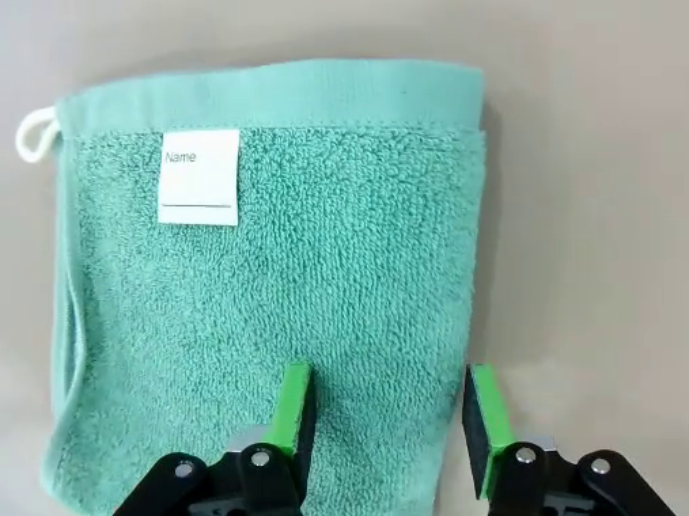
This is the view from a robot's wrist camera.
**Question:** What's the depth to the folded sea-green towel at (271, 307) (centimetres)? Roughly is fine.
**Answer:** 15 cm.

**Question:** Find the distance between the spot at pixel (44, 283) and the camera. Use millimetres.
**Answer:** 221 mm.

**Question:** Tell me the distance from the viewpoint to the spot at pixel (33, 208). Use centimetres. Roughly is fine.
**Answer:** 21 cm.

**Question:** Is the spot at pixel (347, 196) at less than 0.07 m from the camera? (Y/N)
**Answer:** N.

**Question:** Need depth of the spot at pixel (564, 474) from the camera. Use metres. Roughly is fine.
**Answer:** 0.09 m.

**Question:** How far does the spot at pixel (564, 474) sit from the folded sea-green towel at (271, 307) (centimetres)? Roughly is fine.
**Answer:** 10 cm.

